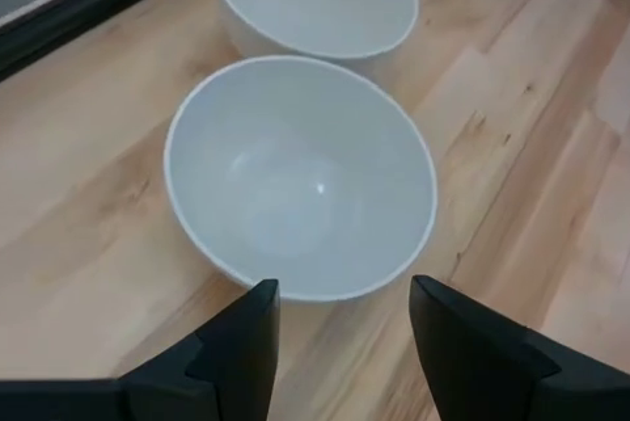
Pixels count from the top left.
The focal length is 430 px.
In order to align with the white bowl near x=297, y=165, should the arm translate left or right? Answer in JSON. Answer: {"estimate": "left"}
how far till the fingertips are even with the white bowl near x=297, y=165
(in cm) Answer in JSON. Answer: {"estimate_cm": 19.1}
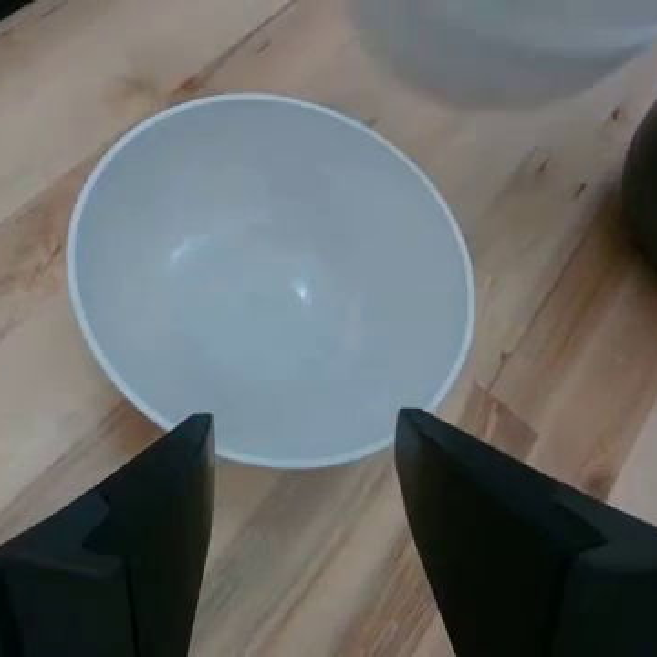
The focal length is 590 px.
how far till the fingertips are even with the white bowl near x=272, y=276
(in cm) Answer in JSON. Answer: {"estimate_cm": 17.9}
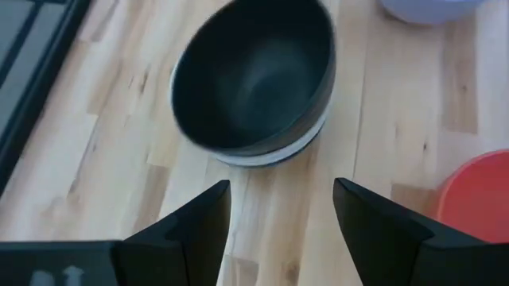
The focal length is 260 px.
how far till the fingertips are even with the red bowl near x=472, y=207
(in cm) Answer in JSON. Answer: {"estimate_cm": 13.0}
